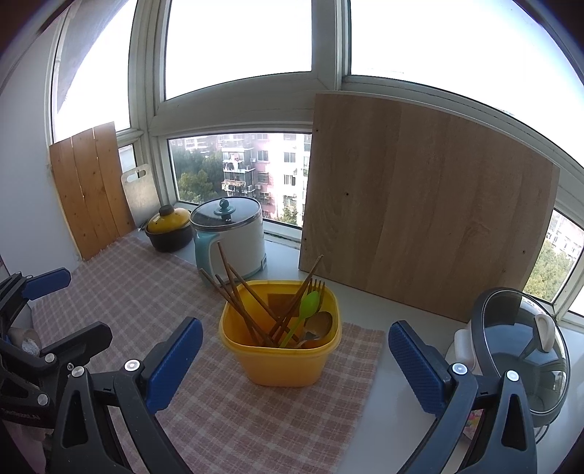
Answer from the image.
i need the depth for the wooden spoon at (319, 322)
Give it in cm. 29.8 centimetres.
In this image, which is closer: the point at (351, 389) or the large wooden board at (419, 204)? The point at (351, 389).
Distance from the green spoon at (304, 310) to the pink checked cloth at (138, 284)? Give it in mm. 465 millimetres.
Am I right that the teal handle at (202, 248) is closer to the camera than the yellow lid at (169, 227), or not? Yes.
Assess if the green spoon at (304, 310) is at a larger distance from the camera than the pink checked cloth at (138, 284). No.
